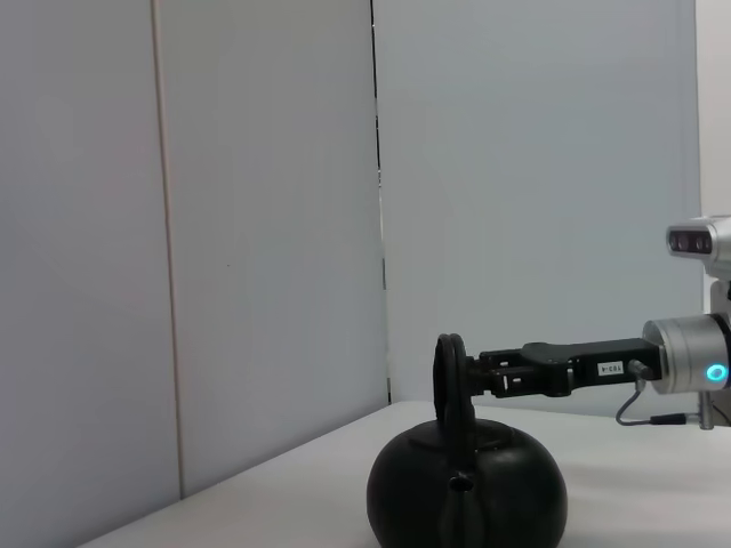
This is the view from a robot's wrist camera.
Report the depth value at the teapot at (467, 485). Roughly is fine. Estimated at 418 millimetres.
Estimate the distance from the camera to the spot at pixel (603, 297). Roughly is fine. 841 millimetres from the camera.
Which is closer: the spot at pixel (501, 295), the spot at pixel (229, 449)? The spot at pixel (229, 449).
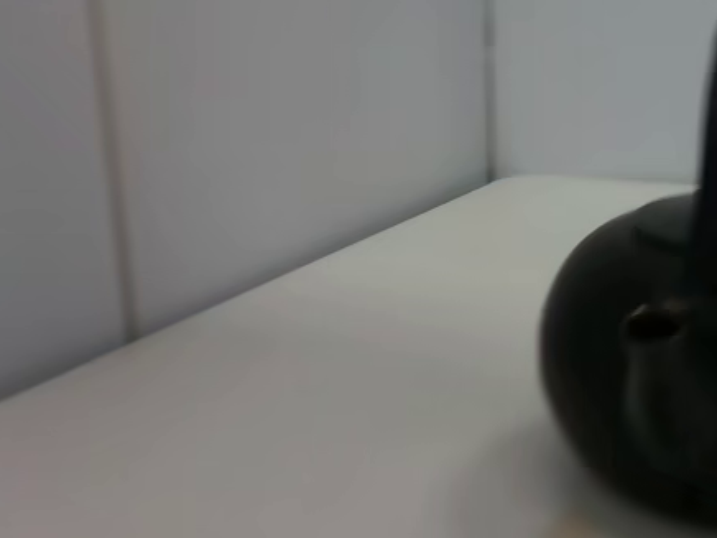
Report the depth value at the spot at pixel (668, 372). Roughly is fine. Estimated at 247 millimetres.
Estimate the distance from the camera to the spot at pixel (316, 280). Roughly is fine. 591 millimetres from the camera.
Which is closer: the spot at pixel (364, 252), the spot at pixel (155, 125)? The spot at pixel (155, 125).
